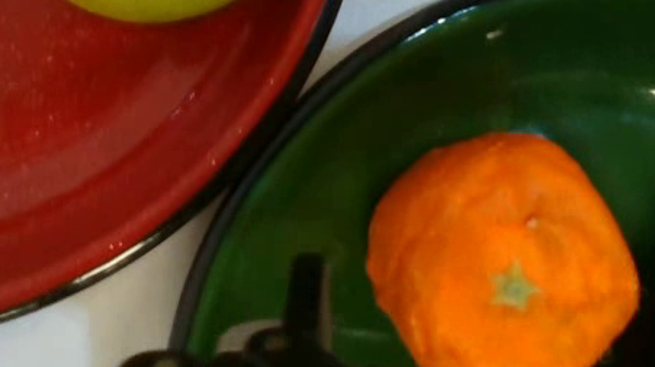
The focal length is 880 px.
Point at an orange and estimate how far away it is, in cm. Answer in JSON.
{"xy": [503, 266], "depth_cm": 19.2}
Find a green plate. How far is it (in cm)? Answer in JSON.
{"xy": [317, 199], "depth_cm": 22.9}
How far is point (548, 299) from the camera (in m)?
0.19
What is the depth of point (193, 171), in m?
0.21
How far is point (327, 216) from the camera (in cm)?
23.2
